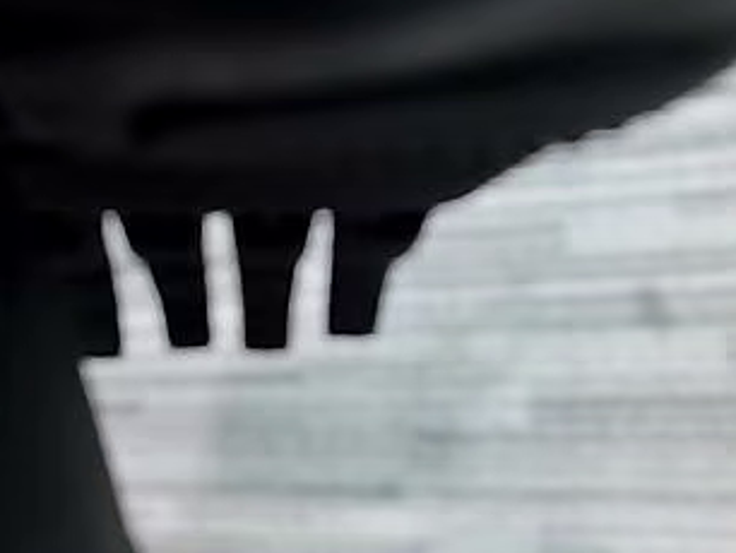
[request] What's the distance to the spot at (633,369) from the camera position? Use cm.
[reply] 56.9 centimeters
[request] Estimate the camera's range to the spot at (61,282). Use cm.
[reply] 7.1 centimeters
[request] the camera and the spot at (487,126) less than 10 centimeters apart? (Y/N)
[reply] Y
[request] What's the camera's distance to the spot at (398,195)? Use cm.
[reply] 7.3 centimeters
